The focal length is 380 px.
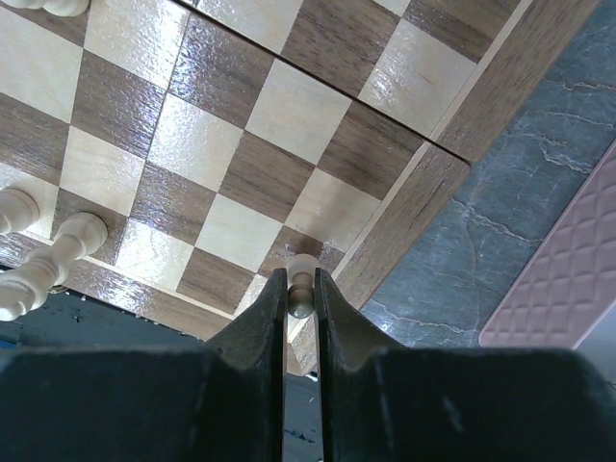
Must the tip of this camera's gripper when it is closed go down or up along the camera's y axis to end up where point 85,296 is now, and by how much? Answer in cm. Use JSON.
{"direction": "down", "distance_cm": 2.0}

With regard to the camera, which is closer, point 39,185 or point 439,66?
point 439,66

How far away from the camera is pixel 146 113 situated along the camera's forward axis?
14.0 centimetres

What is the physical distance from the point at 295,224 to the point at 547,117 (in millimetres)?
117

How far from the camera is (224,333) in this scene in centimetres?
8.7

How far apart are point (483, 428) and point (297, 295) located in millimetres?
114

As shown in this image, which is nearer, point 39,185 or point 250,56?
point 250,56

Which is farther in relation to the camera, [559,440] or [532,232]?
[532,232]

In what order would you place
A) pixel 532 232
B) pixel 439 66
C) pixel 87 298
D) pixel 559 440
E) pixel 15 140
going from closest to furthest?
pixel 559 440, pixel 439 66, pixel 15 140, pixel 532 232, pixel 87 298

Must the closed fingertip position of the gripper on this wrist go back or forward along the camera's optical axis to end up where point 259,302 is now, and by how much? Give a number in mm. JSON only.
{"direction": "back", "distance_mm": 41}

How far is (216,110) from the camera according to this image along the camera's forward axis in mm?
139

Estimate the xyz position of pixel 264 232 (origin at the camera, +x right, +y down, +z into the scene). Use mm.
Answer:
(-18, 0, 164)

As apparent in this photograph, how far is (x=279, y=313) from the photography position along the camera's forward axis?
100 millimetres

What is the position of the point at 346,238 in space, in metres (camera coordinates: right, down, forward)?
(0.018, 0.003, 0.163)

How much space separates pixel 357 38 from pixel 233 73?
4.4 centimetres

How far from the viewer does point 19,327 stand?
0.23 m

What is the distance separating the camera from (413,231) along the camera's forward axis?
0.16 m

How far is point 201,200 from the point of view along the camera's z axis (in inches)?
6.21

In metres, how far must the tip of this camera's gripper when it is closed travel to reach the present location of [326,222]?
0.03

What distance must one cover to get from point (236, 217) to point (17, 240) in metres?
0.11

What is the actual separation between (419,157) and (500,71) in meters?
0.04

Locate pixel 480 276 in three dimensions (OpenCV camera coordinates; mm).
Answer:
(94, 24, 201)

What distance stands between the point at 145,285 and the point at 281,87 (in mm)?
115

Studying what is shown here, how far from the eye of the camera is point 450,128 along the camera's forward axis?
5.43 inches

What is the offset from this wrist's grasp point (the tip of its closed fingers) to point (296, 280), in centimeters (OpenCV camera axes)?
(-0.1, 0.1, 0.1)

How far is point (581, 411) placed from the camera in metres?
0.03

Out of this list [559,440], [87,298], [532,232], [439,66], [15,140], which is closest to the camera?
[559,440]
